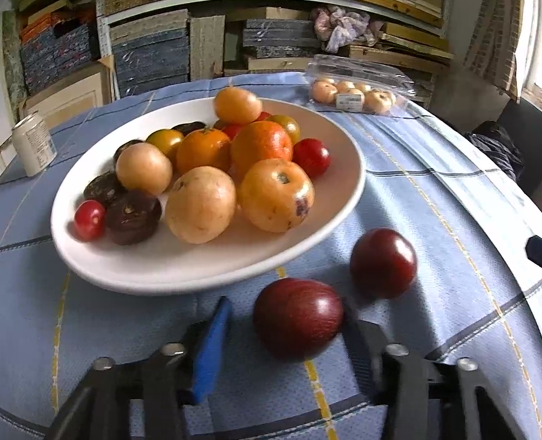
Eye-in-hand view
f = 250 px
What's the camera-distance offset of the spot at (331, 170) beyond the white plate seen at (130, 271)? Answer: About 62 millimeters further away.
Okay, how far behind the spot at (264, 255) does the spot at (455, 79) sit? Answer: It's 895 millimeters farther away.
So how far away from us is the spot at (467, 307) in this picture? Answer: 124 millimeters from the camera.
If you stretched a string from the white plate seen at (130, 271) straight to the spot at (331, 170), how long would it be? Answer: I'd say 159 millimeters.
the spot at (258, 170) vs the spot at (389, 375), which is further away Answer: I'd go with the spot at (258, 170).
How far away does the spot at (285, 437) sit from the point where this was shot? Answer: Estimated at 82 millimeters.
